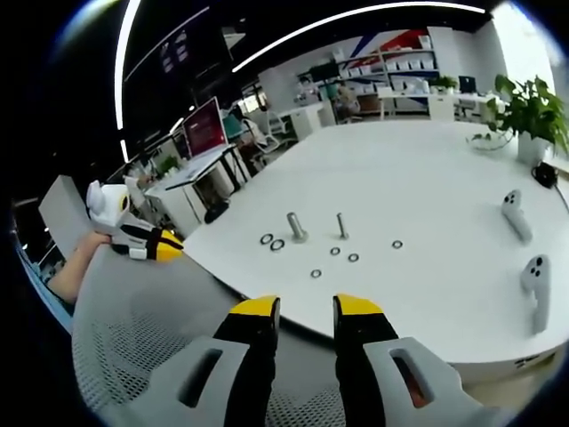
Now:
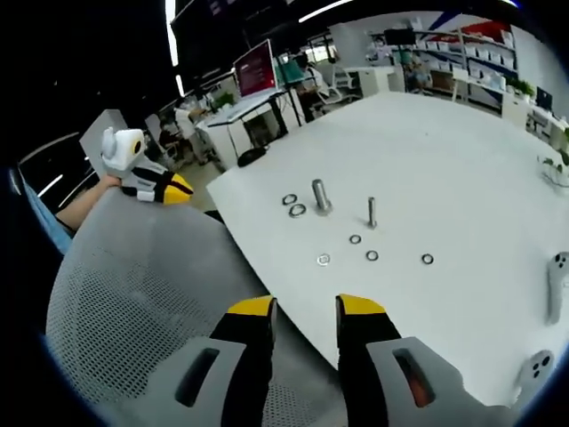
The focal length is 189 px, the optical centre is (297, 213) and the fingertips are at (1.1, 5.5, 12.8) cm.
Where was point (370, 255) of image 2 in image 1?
[351, 257]
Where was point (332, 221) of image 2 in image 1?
[311, 244]
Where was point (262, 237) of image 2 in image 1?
[253, 275]
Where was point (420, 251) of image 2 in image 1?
[390, 241]
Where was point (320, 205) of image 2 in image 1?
[297, 235]
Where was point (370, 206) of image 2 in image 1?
[339, 221]
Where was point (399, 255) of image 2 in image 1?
[374, 251]
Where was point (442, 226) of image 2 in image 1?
[400, 218]
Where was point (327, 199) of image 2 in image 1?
[301, 229]
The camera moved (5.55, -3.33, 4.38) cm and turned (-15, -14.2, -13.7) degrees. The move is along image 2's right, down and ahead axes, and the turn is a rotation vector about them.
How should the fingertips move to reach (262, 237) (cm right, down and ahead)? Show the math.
Same point in image 1: (253, 275)
Lens distortion: too large to triangulate
Depth by eye ≈ 35.3 cm
Right of the camera = (x - centre x) · depth / focal length = (262 - 297) · 35.3 / 189 = -6.5 cm
Down from the camera = (y - centre y) · depth / focal length = (237 - 213) · 35.3 / 189 = 4.5 cm
From the fingertips = (right, down, depth) - fingertips = (-6.5, 4.5, 35.3) - (1.1, 5.5, 12.8) = (-7.6, -1.0, 22.5) cm
Would closing now pinch that exact spot? no
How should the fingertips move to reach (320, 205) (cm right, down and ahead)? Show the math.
Same point in image 1: (297, 235)
Lens distortion: small
Without the rotation = (297, 235) rotated by (15, 14.2, 13.7) degrees = (345, 191)
Disparity in x = 345 - 320 = 25 px
Pixels from centre = 345 - 297 = 48 px
Depth = (focal length · move right - pixels from centre · move ahead) / disparity = (189 · 5.55 - 48 · 4.38) / 25 = (1048.95 - 210.24) / 25 = 838.71 / 25 = 33.5 cm
Right of the camera = (x - centre x) · depth / focal length = (320 - 297) · 33.5 / 189 = 4.1 cm
Down from the camera = (y - centre y) · depth / focal length = (205 - 213) · 33.5 / 189 = -1.4 cm
From the fingertips = (right, down, depth) - fingertips = (4.1, -1.4, 33.5) - (1.1, 5.5, 12.8) = (3.0, -6.9, 20.7) cm
Would closing now pinch that exact spot? no
